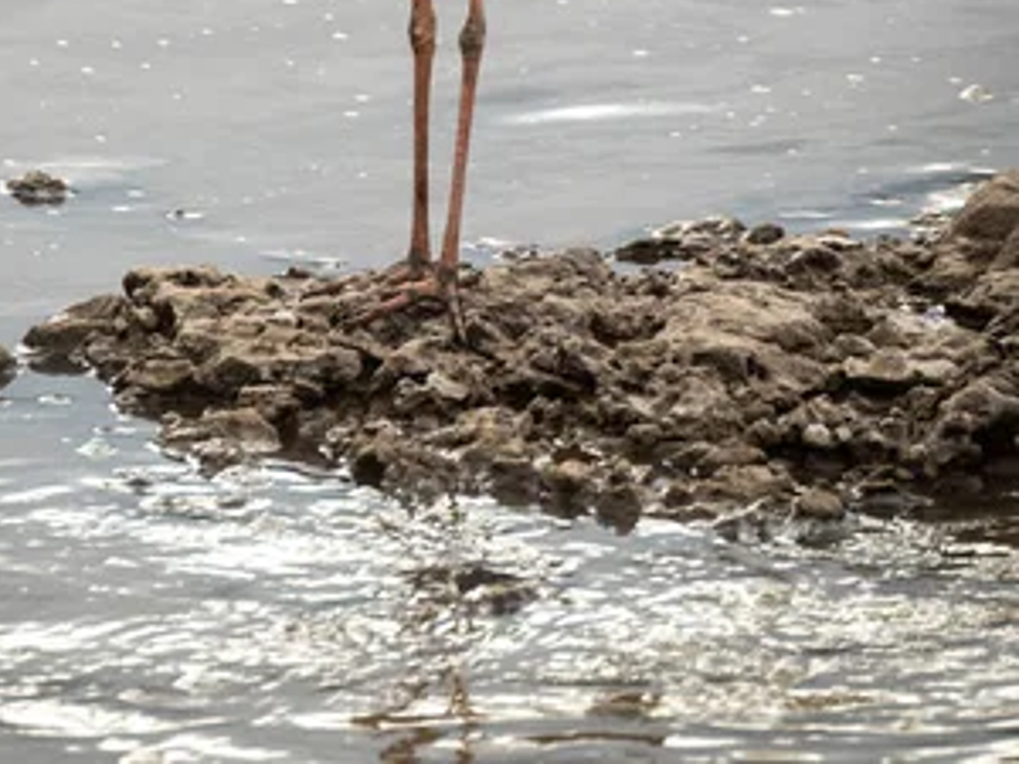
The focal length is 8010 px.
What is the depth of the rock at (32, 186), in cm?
1798.4
